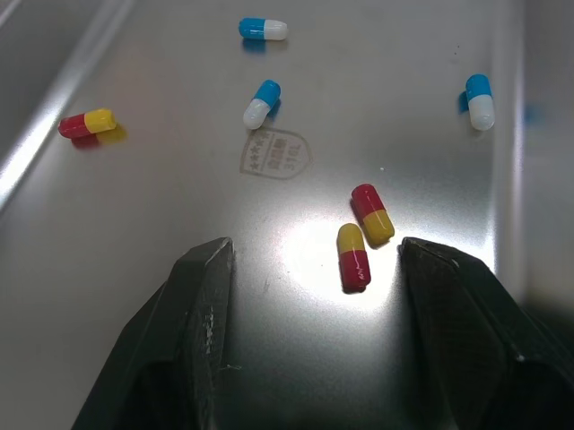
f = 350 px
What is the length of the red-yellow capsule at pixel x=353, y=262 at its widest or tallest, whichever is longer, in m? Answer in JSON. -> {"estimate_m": 0.020}
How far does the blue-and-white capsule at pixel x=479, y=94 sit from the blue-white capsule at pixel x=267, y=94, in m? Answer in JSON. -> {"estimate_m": 0.071}
